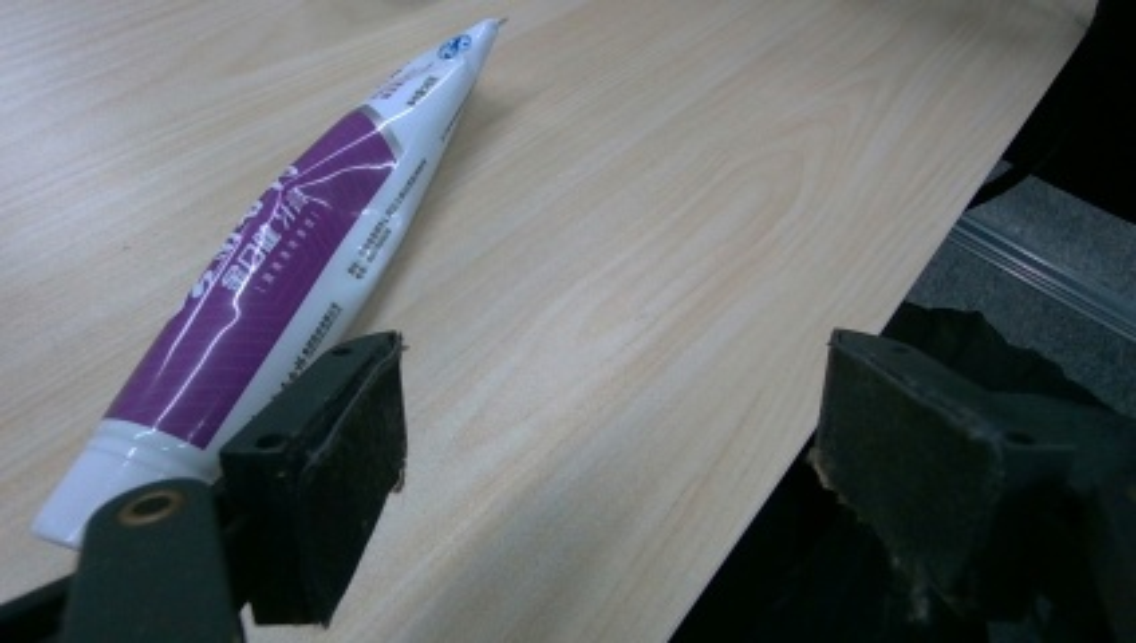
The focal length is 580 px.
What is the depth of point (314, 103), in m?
0.218
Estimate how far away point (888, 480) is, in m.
0.082
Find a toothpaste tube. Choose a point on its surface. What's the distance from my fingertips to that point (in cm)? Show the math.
Where the fingertips would meet: at (617, 360), depth: about 11.4 cm
Toothpaste tube: at (290, 277), depth: about 14.6 cm
Forward = object depth - fingertip depth = 14.6 - 11.4 = 3.2 cm
Right of the fingertips: about -8.0 cm
Down from the fingertips: about -1.9 cm
Straight-line distance = sqrt(forward^2 + right^2 + down^2) = sqrt(3.2^2 + (-8.0)^2 + (-1.9)^2) = 8.8 cm
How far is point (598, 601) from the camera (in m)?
0.132
